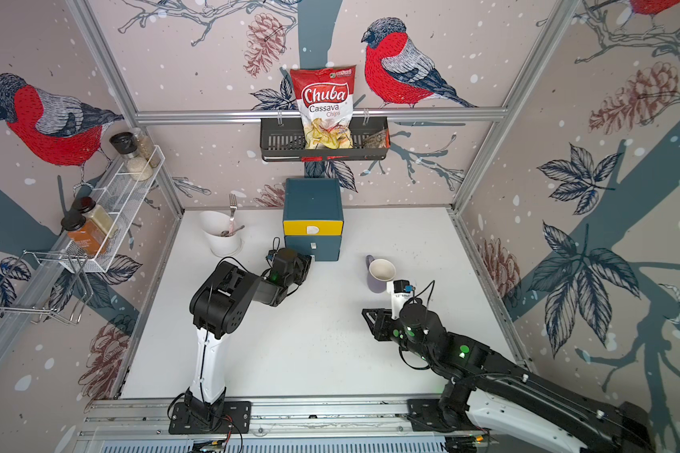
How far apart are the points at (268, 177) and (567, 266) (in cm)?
97.6
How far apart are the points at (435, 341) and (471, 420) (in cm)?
22.2
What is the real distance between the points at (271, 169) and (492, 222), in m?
0.864
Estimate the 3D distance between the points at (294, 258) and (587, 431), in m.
0.639
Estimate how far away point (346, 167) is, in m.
1.159
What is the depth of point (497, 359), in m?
0.528
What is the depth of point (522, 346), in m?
0.912
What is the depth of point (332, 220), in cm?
89.3
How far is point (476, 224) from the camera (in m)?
1.152
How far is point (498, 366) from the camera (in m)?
0.520
